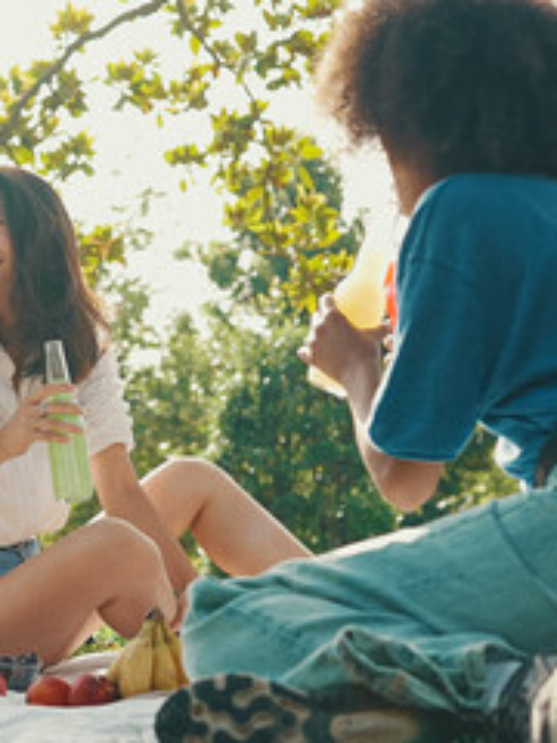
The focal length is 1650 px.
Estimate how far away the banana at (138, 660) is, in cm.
378.7
